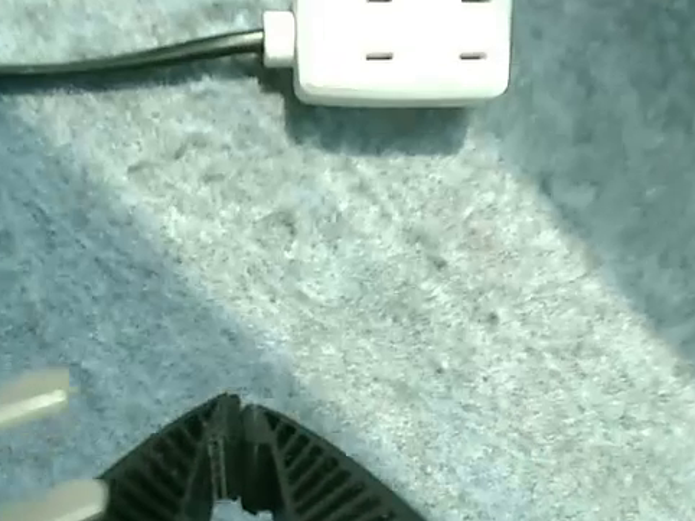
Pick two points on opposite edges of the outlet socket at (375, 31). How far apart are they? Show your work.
Physical size ≈ 5.8 cm
Edge pixels: (264, 31), (511, 31)
Size in the image = 511 - 264 = 247 px
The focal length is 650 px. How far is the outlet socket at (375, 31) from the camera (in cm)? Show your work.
Depth = focal length × physical size / size in the image = 650 × 5.8 / 247 = 15.3 cm
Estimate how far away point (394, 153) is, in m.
0.17
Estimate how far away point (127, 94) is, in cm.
16.1
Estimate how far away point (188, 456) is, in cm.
10.5
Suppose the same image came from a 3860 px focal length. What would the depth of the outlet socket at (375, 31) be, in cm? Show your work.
Depth = focal length × physical size / size in the image = 3860 × 5.8 / 247 = 90.6 cm
